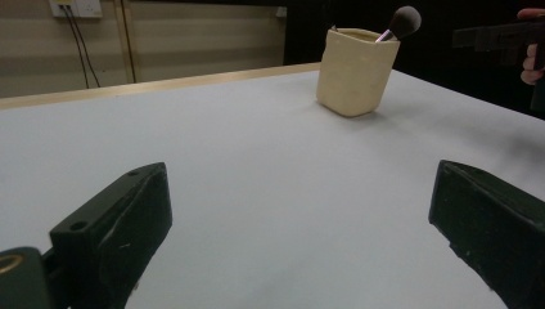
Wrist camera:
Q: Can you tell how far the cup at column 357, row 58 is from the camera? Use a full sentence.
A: The distance between the lens and the cup at column 357, row 58 is 36.3 centimeters.
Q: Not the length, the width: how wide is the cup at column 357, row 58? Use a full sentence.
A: Edge to edge, the cup at column 357, row 58 spans 9.5 centimeters.
